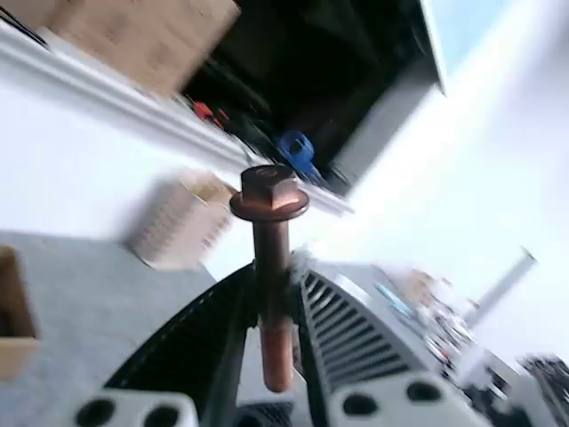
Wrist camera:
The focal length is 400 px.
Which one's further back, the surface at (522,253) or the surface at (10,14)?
surface at (522,253)
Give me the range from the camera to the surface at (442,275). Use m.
2.13
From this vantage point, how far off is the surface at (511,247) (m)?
2.05
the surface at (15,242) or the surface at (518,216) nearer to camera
surface at (15,242)
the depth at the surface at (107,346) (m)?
0.50
